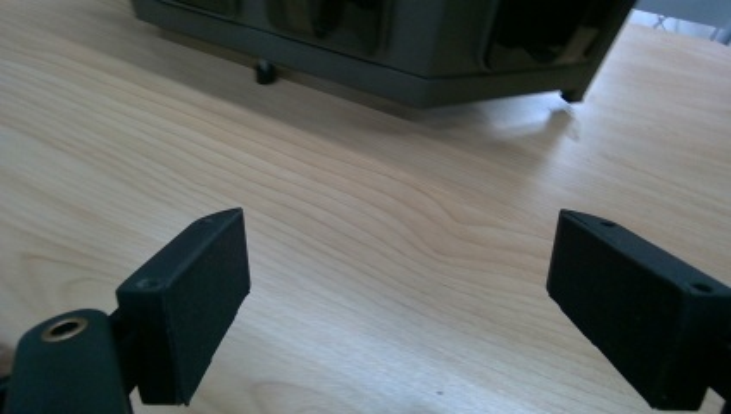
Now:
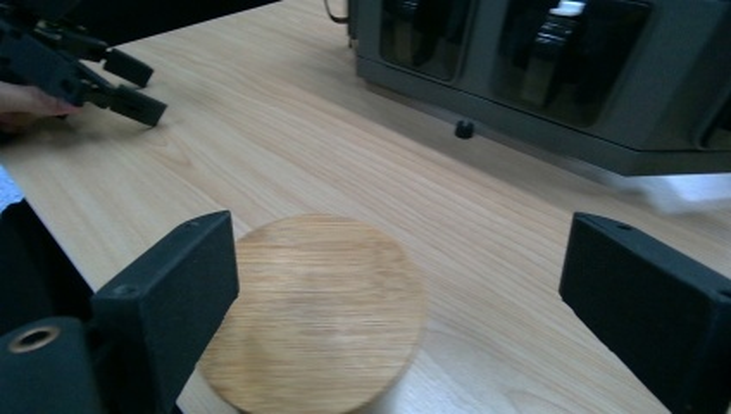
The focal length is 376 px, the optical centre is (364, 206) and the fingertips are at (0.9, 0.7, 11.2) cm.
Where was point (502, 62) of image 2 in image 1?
out of view
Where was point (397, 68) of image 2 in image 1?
[174, 4]
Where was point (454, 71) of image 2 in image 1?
[229, 3]
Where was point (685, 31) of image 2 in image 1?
out of view
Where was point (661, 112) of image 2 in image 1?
[436, 31]
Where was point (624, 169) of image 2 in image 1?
[421, 101]
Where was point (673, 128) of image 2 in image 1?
[455, 49]
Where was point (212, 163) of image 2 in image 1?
out of view
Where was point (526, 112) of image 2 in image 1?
[314, 45]
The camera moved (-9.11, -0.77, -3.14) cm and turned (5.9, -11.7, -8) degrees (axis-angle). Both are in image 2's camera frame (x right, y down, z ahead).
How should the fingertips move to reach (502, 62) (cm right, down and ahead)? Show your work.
Match in image 1: out of view, so can't triangulate
Depth by eye ~ 27.3 cm
Right of the camera = (x - centre x) * depth / focal length = (502 - 364) * 27.3 / 376 = 10.0 cm
Down from the camera = (y - centre y) * depth / focal length = (62 - 206) * 27.3 / 376 = -10.5 cm
From the fingertips = (right, down, depth) - fingertips = (10.0, -10.5, 27.3) - (0.9, 0.7, 11.2) = (9.1, -11.2, 16.1) cm
Is that point where the fingertips would close? no
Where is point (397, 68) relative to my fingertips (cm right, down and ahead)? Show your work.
Match in image 1: (174, 4)
Lens distortion: small
With the camera's turn undone = (174, 4) rotated by (-5.9, 11.7, 8) degrees = (292, 47)
Parallax in x = 292 - 397 = -105 px
Pixels from centre = 292 - 364 = -72 px
Depth = (focal length * move right - pixels from centre * move ahead) / parallax = (376 * (-9.11) - (-72) * (-3.14)) / (-105) = (-3425.36 - 226.08) / (-105) = -3651.44 / (-105) = 34.8 cm
Right of the camera = (x - centre x) * depth / focal length = (397 - 364) * 34.8 / 376 = 3.1 cm
Down from the camera = (y - centre y) * depth / focal length = (68 - 206) * 34.8 / 376 = -12.8 cm
From the fingertips = (right, down, depth) - fingertips = (3.1, -12.8, 34.8) - (0.9, 0.7, 11.2) = (2.2, -13.5, 23.6) cm
Is that point where the fingertips would close? no
